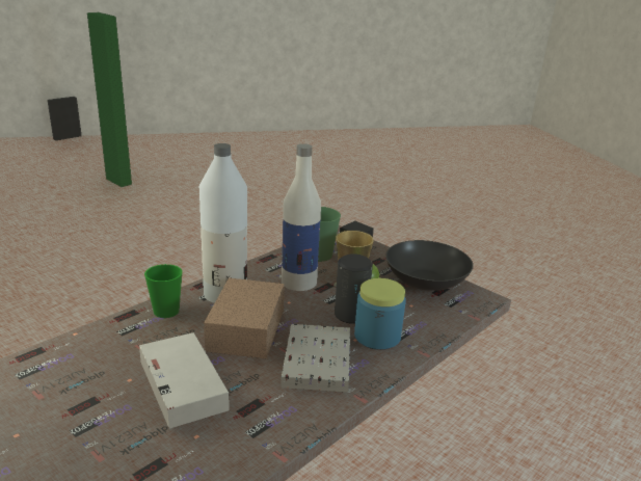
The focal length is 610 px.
Depth estimate for the bowl seen at 428,264, please. [inches]
55.1
How far does point 297,358 lie from the point of view of this shot (inches)?
40.8
Camera-to-jar seen at 379,314 range (inches)?
42.1
Order the box seen at 317,358 and point 129,274 by distance to the camera: which is closest?
box seen at 317,358
Do you think point 427,408 or the can seen at 350,285 is closer to the camera?
can seen at 350,285
Point 63,256 or point 221,359, which one's closer?
point 221,359
does point 220,389 sit further than 64 inches away from the lens
Yes or no?
No.
